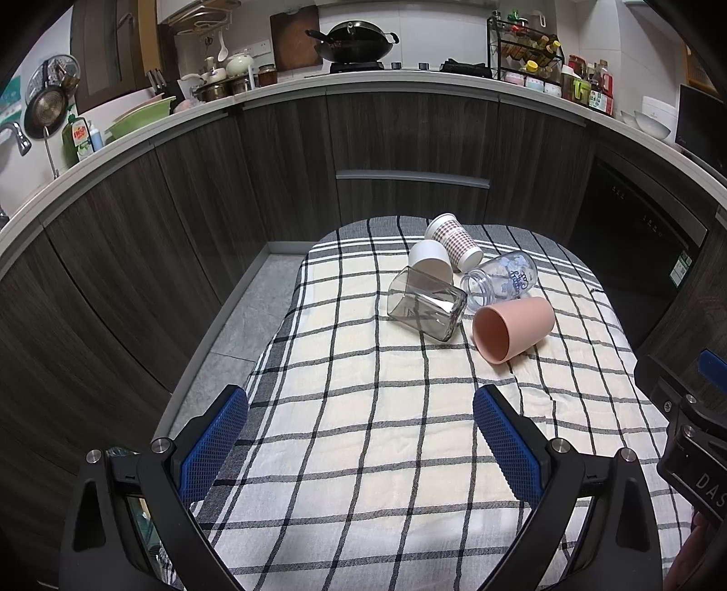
Operator: Say the depth of the surface at (293, 231). Use cm.
Robot: About 125.5 centimetres.
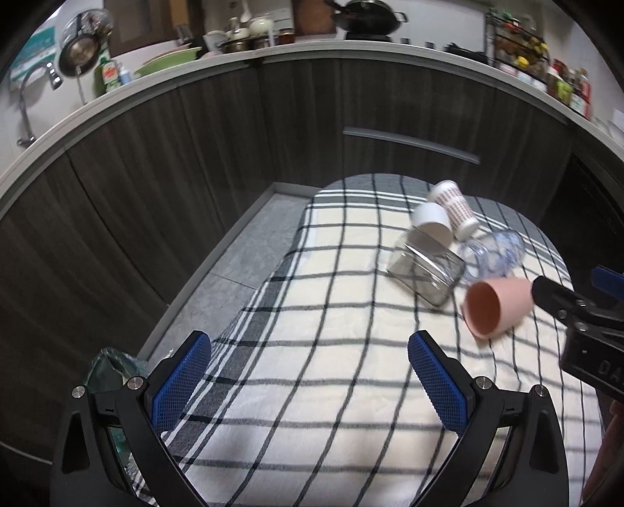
Operator: Say the depth of the surface at (424, 235). Use cm.
Robot: About 29.8 centimetres.
